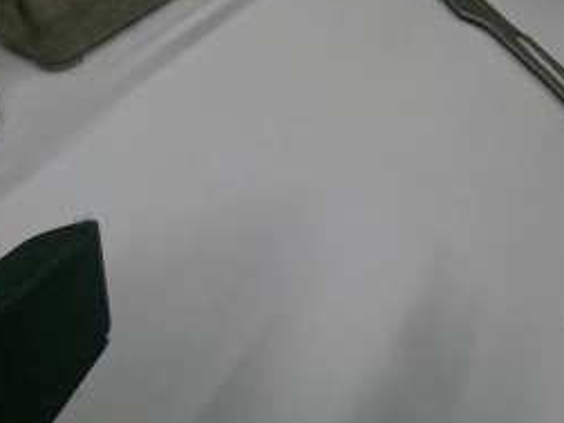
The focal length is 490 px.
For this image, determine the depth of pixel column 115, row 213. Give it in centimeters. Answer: 16.6cm
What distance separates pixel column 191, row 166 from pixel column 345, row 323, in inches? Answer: 3.2in
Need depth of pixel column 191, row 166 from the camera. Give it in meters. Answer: 0.181m
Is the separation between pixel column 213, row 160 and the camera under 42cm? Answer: yes
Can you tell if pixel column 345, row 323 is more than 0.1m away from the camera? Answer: yes
